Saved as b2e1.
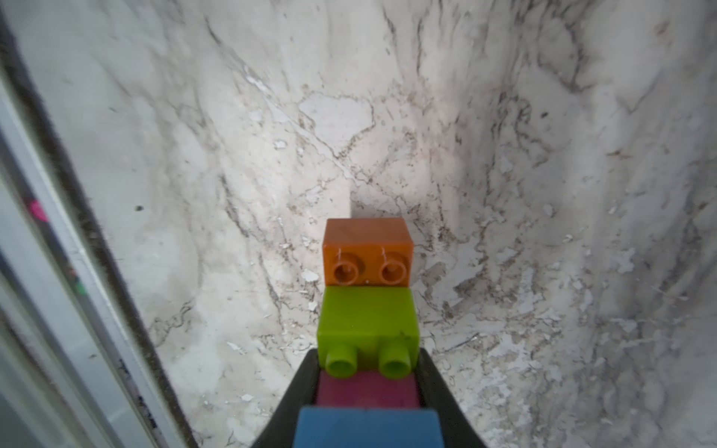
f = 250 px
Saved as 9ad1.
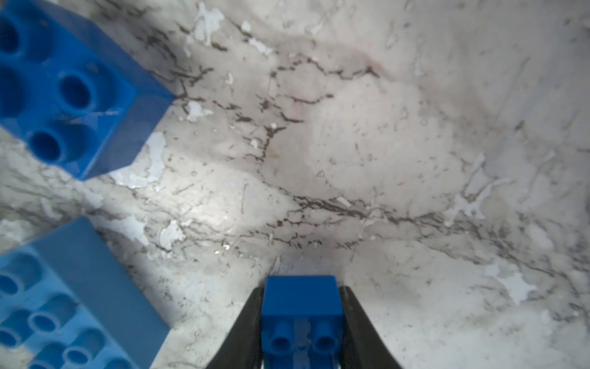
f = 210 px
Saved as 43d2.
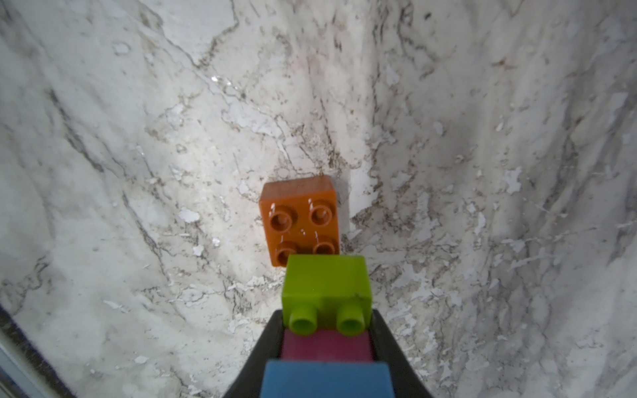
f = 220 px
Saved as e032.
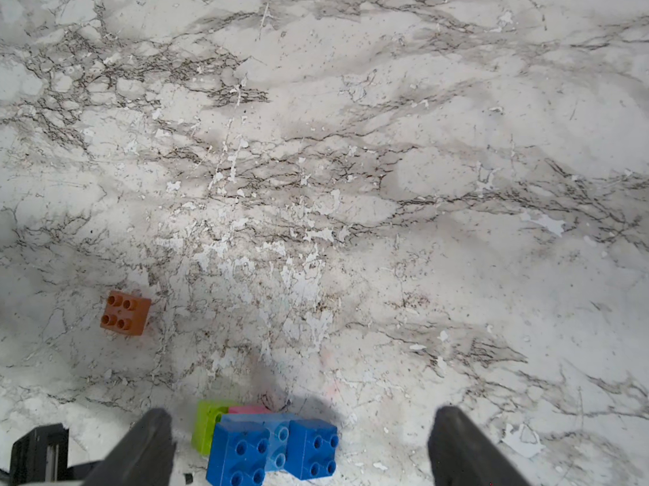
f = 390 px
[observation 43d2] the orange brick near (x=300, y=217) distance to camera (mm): 93
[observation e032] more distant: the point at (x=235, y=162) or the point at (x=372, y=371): point at (x=235, y=162)
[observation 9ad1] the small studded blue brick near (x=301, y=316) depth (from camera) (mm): 77
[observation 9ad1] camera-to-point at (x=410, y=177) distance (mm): 84
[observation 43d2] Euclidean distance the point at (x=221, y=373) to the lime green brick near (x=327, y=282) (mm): 132
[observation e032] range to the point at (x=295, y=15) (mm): 399
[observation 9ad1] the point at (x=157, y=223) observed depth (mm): 85
